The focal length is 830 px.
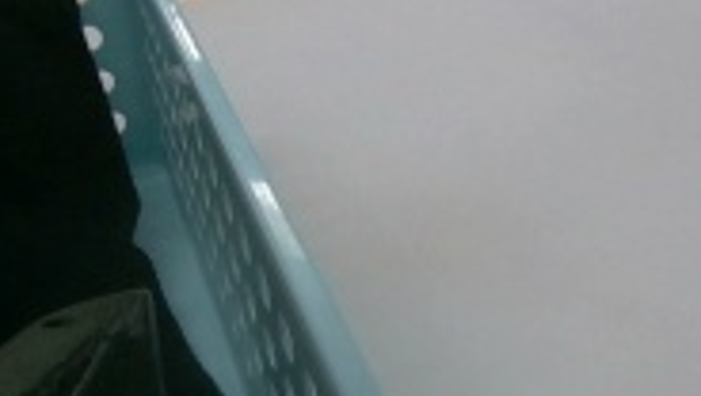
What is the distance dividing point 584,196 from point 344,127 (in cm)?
10.5

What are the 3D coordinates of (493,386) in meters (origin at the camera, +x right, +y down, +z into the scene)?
(0.041, 0.054, 0.231)

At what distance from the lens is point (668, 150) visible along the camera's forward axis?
12.86 inches

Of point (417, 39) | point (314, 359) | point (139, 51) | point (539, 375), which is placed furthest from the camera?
point (417, 39)

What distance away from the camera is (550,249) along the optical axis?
0.918 ft

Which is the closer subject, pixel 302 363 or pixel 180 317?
pixel 302 363

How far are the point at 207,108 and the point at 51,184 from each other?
87 millimetres

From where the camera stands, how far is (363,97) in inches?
14.59

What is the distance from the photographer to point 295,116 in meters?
0.360

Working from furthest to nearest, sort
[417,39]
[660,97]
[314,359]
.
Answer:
[417,39]
[660,97]
[314,359]

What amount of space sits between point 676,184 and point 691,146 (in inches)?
1.19

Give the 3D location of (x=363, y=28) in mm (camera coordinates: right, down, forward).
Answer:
(8, -85, 428)

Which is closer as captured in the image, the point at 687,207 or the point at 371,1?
the point at 687,207

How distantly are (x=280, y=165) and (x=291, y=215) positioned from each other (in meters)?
0.034

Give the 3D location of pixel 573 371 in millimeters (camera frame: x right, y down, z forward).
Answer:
(66, 51, 234)

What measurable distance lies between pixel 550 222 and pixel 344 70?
14.0cm

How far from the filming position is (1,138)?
256mm

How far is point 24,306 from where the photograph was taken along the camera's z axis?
0.232m

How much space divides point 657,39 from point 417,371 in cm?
25.4

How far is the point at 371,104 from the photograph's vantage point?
36.6cm

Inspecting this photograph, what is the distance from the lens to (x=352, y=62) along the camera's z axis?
0.398 meters

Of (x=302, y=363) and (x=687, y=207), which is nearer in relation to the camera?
(x=302, y=363)

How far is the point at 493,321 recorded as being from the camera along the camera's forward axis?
0.829 feet
